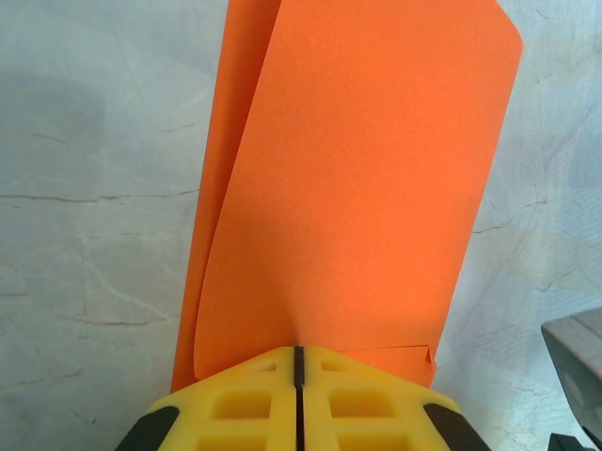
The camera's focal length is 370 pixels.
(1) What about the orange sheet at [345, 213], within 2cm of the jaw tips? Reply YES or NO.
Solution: NO
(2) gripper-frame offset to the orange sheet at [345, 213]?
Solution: right by 1.2cm; up by 3.4cm; forward by 1.9cm
